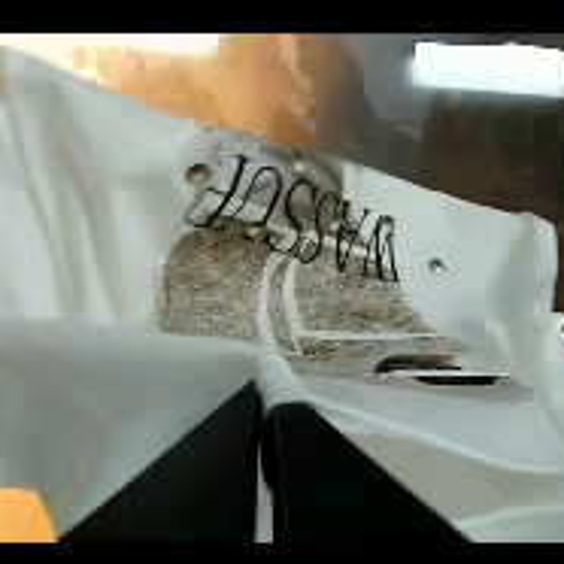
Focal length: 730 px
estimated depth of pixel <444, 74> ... 61.3cm
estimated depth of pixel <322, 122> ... 54.3cm
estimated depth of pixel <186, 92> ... 48.0cm
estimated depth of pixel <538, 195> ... 68.0cm
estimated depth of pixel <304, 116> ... 53.2cm
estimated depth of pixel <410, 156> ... 59.6cm
